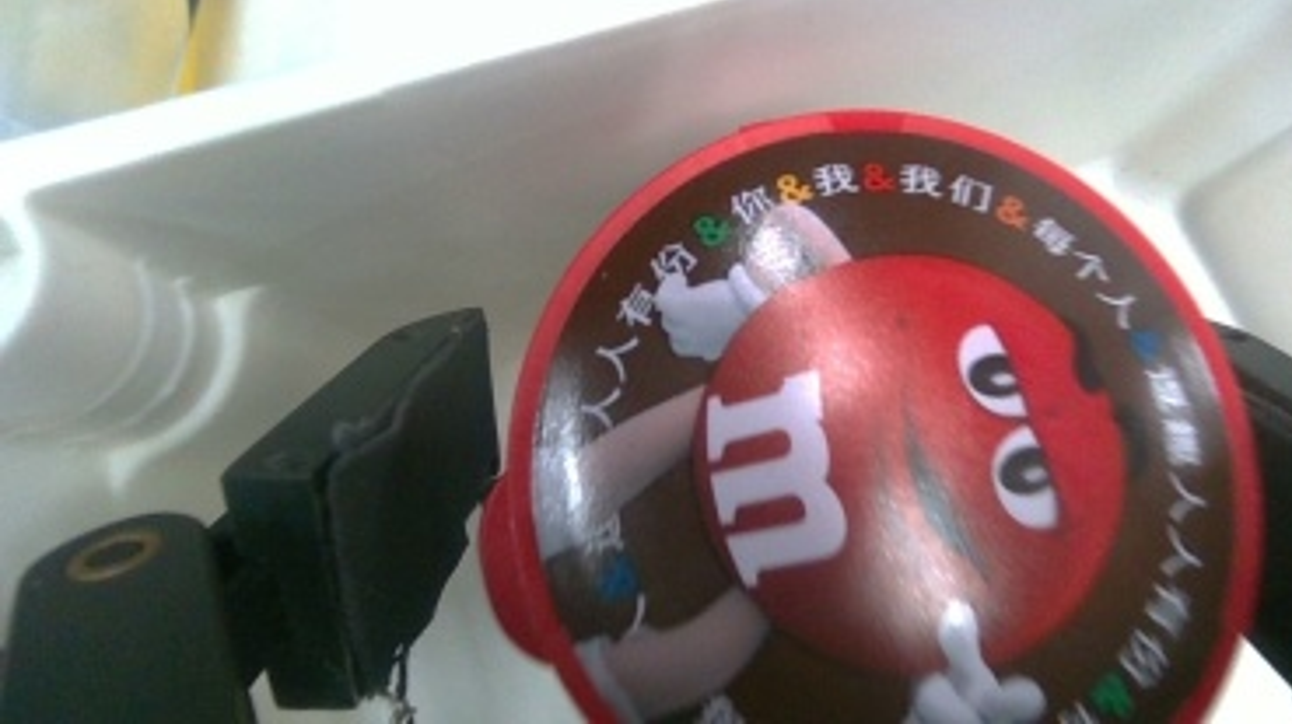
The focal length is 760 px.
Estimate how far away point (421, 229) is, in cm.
8.3
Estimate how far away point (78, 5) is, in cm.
10.9
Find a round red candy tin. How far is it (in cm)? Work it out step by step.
Location: (877, 477)
Edge pixels: (512, 417), (1244, 417)
Span in the image = 1244 - 512 = 732 px
Real span ~ 6.0 cm
Depth = focal length * real span / span in the image = 760 * 6.0 / 732 = 6.2 cm
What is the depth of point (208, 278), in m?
0.075
